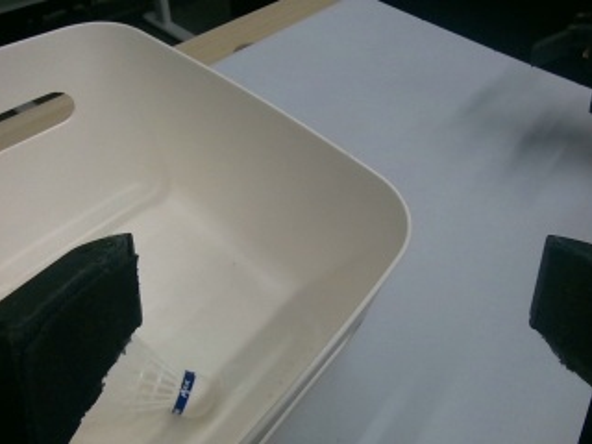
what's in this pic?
A white plastic bin with a shuttlecock inside, sitting on a pale surface between two dark gripper fingers.
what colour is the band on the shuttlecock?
The band is blue.
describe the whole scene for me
A white bin with rounded corners and a cut-out handle fills the left side of the view, with a shuttlecock lying in the bottom. It sits on a pale tabletop with a wooden edge visible behind it. Dark gripper fingers show at the left and right edges, one of them over the bin.
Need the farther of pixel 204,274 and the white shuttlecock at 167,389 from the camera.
pixel 204,274
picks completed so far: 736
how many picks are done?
736 picks are done so far.
